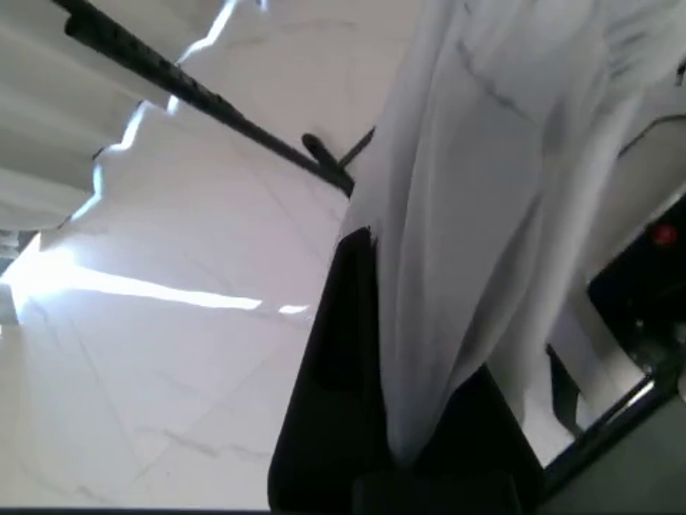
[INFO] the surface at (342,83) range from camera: 1.18m
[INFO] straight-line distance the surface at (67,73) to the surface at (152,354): 0.79m
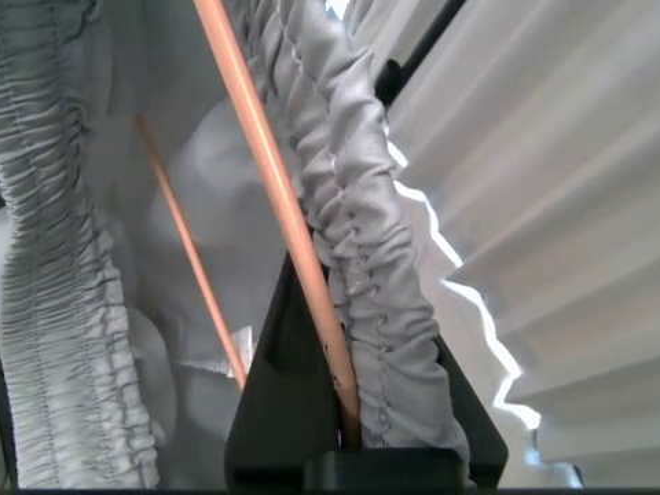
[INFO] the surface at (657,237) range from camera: 1.05m
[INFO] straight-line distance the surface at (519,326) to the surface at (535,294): 0.12m
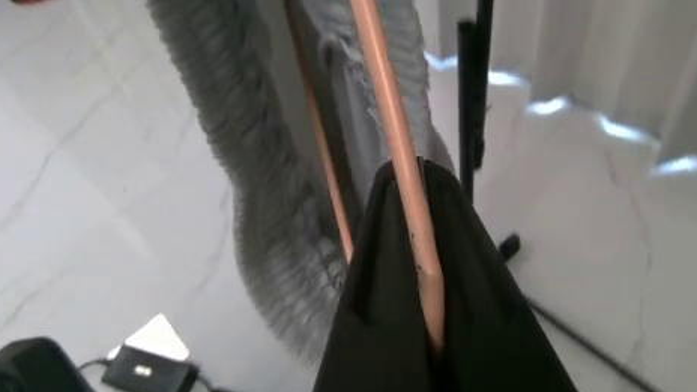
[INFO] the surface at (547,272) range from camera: 1.17m
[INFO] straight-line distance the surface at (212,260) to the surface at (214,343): 0.24m
